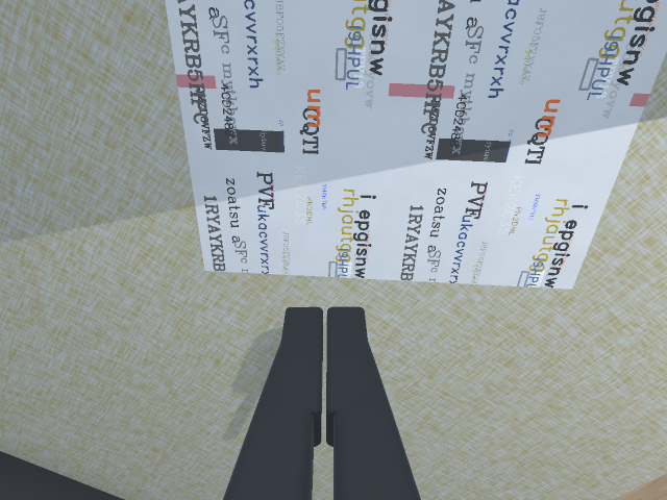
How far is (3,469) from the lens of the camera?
17.81 inches

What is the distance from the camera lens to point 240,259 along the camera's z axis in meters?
0.32

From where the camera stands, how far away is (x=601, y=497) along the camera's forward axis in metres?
0.46

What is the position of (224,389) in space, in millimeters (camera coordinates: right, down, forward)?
(-107, 137, 396)

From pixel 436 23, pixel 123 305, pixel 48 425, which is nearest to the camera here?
pixel 436 23

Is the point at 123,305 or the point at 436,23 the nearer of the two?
the point at 436,23

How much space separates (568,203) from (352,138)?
16.1 centimetres

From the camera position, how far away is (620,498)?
1719 mm

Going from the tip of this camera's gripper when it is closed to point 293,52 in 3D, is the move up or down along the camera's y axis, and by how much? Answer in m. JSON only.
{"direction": "up", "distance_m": 0.139}

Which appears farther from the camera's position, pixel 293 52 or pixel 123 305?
pixel 123 305

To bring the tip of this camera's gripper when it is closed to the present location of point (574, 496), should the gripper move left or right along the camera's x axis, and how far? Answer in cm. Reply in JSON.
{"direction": "right", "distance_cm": 27.9}

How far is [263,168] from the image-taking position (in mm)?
283

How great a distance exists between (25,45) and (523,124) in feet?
1.05

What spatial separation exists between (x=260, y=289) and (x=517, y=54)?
0.25m

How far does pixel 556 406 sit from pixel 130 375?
1.360 feet

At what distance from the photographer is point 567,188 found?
281mm

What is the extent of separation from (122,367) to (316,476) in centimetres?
24.7

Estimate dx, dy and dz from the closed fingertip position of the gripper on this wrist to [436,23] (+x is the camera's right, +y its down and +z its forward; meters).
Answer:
(0.062, -0.151, 0.135)

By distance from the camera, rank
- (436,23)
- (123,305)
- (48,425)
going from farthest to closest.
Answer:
1. (48,425)
2. (123,305)
3. (436,23)

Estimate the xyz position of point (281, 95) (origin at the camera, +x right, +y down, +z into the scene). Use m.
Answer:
(-0.033, -0.100, 0.259)

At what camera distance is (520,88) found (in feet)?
0.82

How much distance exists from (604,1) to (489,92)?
0.07 m

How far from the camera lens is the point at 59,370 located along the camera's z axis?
15.45 inches

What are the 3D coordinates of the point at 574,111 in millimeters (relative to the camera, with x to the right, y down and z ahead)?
(154, -88, 257)

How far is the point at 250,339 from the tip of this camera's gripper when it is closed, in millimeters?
279

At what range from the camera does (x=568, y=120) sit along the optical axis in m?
0.26
